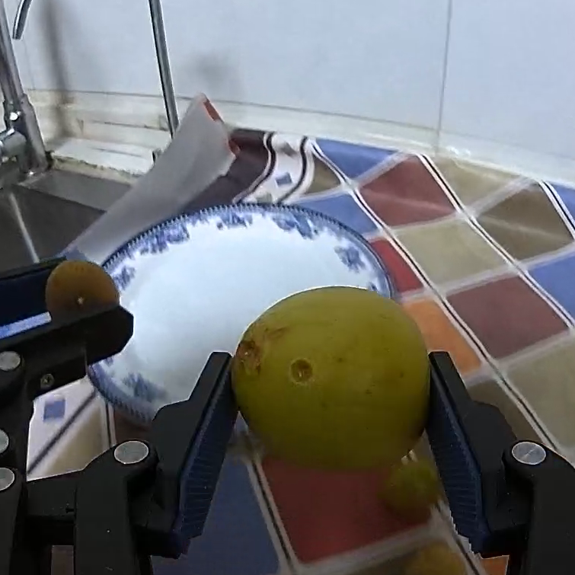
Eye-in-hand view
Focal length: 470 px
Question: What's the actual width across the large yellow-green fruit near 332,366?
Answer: 4.6 cm

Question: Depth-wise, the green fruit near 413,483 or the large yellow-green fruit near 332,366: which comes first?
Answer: the large yellow-green fruit

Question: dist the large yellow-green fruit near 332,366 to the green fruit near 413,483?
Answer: 13.3 cm

